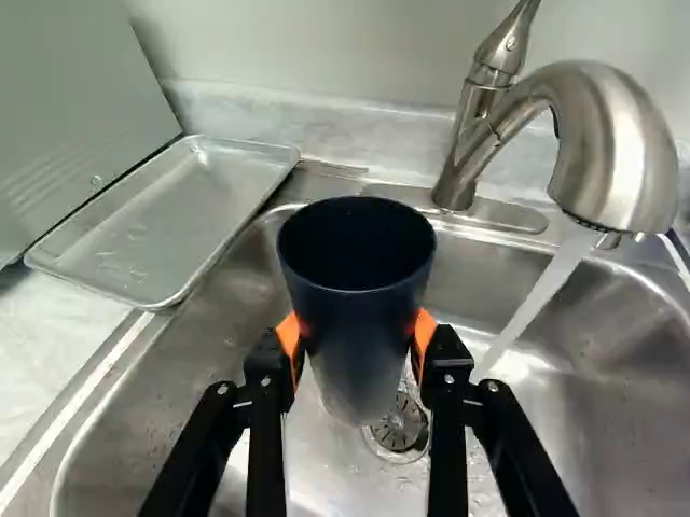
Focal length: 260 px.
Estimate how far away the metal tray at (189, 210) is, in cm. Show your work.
Physical size ≈ 33.1 cm
Edges: (85, 287), (277, 147)
Size in the image = √((277 − 85)² + (287 − 147)²) = 238 px
Distance = focal length × physical size ÷ size in the image = 260 × 33.1 ÷ 238 = 36.2 cm
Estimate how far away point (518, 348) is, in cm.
43.2
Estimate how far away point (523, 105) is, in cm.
18.7
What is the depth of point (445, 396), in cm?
11.5
